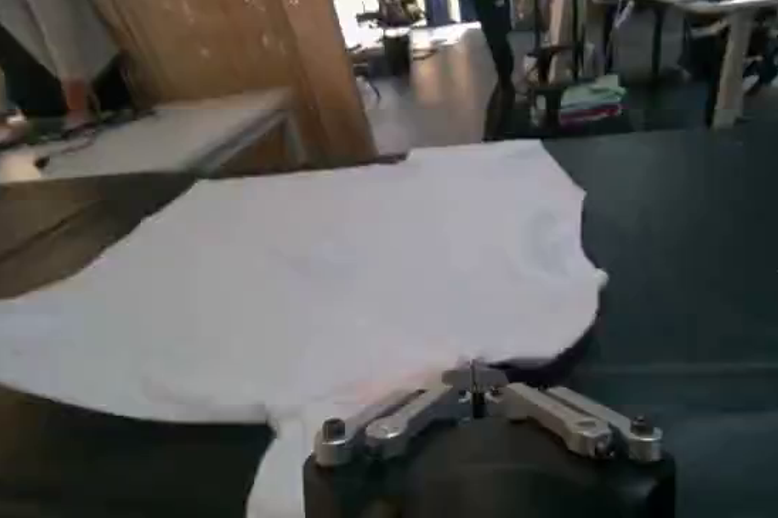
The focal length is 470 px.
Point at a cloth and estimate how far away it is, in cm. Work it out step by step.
Location: (307, 288)
Opposite edges: (132, 417), (558, 167)
Size in pixels = √((558 − 132)² + (417 − 167)²) = 494 px
True size ≈ 51.6 cm
Depth = focal length × true size ÷ size in pixels = 470 × 51.6 ÷ 494 = 49.1 cm
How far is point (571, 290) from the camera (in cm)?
39.9
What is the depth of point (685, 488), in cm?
24.5
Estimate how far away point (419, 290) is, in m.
0.434
